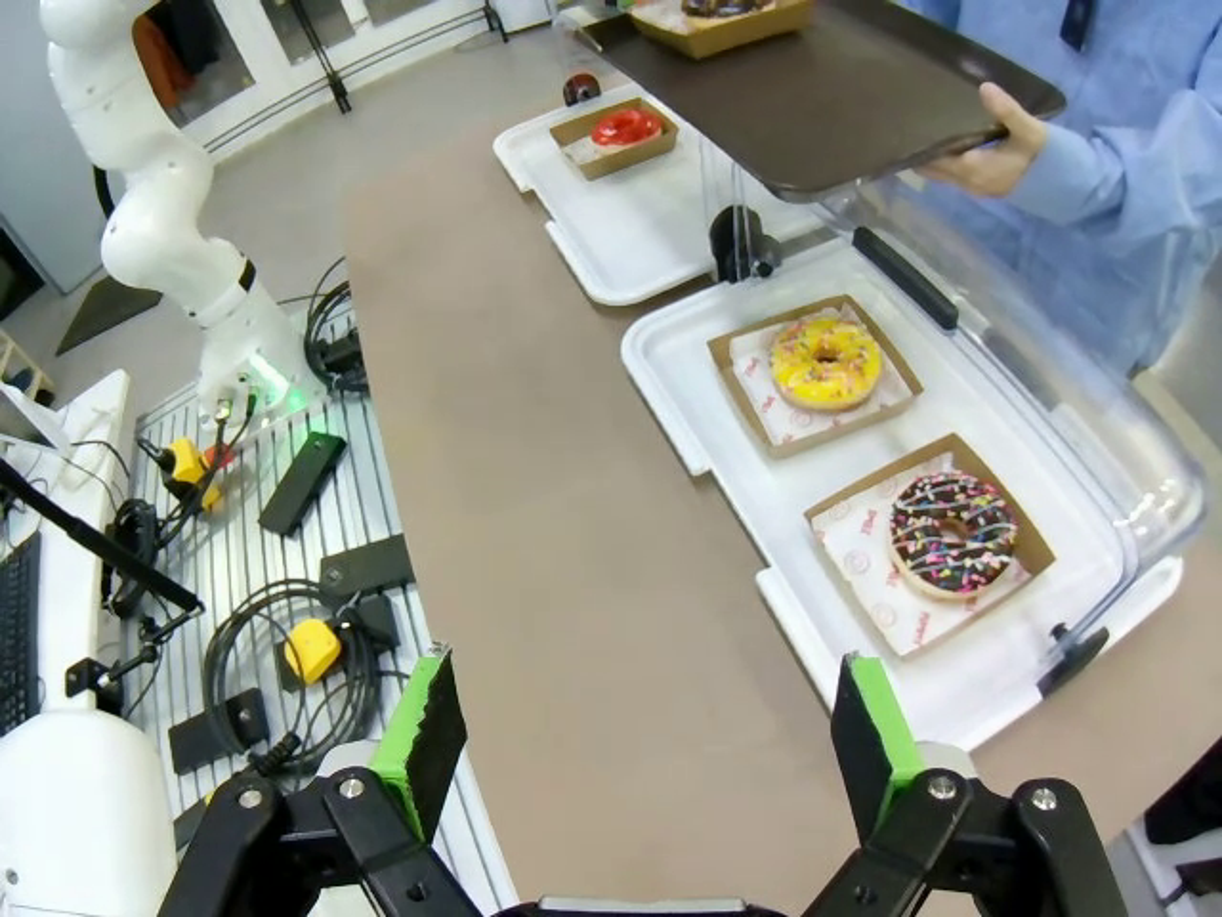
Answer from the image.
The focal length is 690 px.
To centre the sprinkled donut at x=951, y=530 in the photo, should the camera be panned left or right?
Answer:
Right
Using screen coordinates where y increases downward, is the dy needed to move a cursor from the yellow donut at x=825, y=358 to the sprinkled donut at x=951, y=530 negative or positive?
Answer:
Positive
Which side edge of the image, right or left, would the yellow donut at x=825, y=358 reach if pushed sideways along the longest route out?
Answer:
Left
